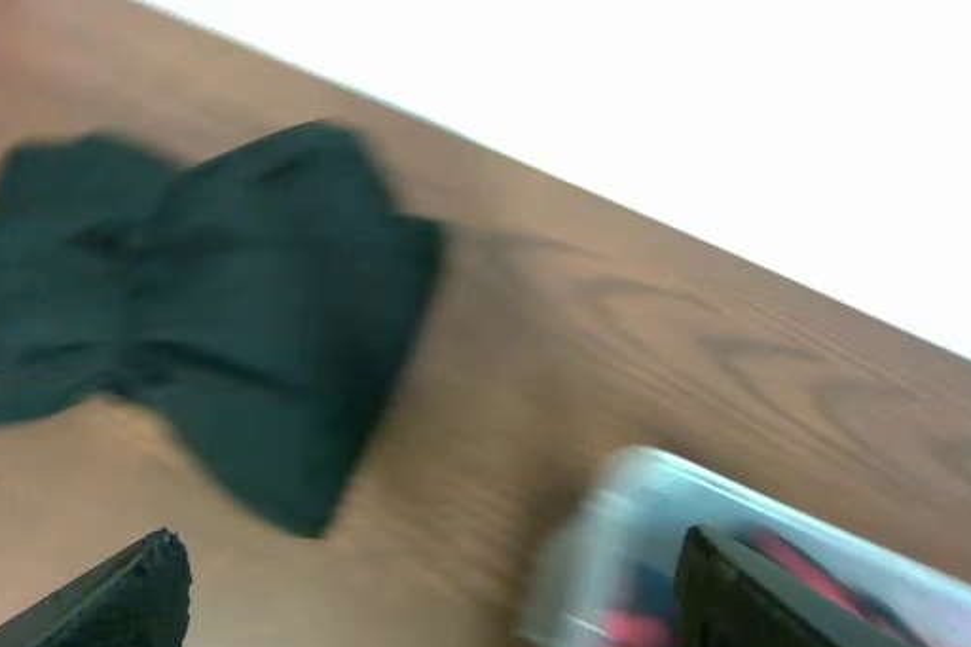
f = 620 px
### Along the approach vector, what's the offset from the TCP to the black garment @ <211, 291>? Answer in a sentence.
I'd say 0.278 meters.

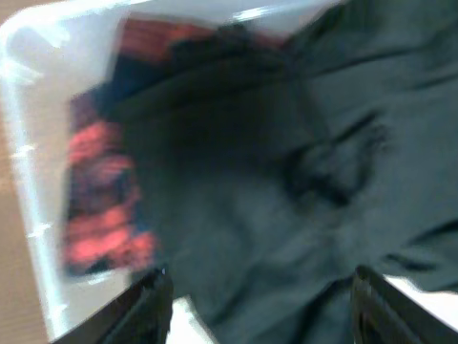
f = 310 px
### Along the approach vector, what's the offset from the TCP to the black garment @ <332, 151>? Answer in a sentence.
I'd say 0.113 meters.

